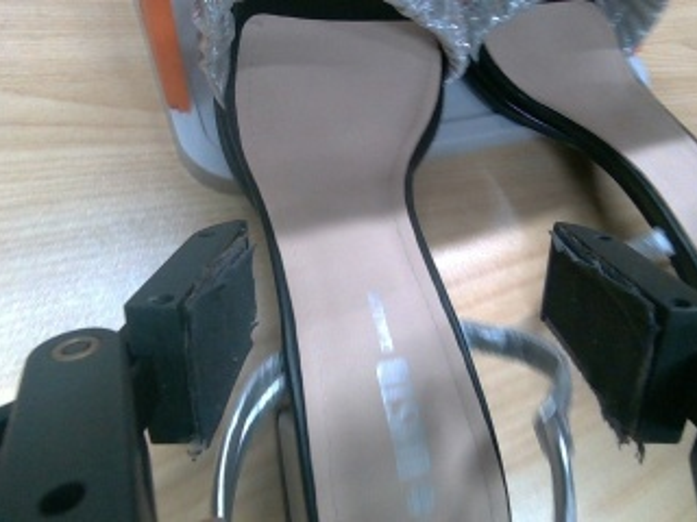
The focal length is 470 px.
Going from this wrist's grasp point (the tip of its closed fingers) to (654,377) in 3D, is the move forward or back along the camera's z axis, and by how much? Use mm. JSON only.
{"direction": "back", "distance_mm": 38}

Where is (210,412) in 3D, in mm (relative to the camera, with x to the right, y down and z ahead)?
(-23, 26, 82)

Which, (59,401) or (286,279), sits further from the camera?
(286,279)

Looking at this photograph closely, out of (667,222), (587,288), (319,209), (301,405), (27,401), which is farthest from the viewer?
(667,222)

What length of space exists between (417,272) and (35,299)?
4.62 inches

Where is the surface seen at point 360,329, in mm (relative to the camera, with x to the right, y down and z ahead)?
(3, 18, 126)

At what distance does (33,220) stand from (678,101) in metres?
0.33

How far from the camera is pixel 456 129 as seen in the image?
0.658ft

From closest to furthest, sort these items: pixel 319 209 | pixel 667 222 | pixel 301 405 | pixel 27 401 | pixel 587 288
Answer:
pixel 27 401, pixel 587 288, pixel 301 405, pixel 319 209, pixel 667 222

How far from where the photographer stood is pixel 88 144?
0.17 m

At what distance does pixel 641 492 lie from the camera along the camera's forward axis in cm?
19.1

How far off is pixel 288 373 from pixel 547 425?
4.78 inches

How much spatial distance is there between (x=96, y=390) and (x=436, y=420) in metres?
0.08

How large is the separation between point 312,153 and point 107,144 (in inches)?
2.90

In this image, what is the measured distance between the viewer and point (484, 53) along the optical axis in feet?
0.64

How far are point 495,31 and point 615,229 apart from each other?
111mm

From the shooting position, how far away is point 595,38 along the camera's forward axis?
218 mm

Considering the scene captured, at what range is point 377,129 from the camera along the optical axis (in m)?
0.17

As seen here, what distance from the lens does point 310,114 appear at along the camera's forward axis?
161 millimetres

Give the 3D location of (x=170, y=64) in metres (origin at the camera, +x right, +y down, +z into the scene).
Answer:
(-0.058, -0.064, 0.156)

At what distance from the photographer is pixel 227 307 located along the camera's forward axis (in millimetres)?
87

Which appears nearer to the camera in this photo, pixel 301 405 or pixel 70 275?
pixel 301 405

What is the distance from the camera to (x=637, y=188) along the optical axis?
180 mm

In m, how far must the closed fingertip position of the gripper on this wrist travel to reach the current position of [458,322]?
0.03

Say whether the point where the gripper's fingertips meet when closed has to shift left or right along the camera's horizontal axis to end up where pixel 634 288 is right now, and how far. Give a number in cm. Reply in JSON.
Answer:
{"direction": "right", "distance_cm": 3.3}

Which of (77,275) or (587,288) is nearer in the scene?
(587,288)

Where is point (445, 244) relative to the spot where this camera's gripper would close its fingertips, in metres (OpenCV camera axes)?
(0.026, -0.009, 0.085)
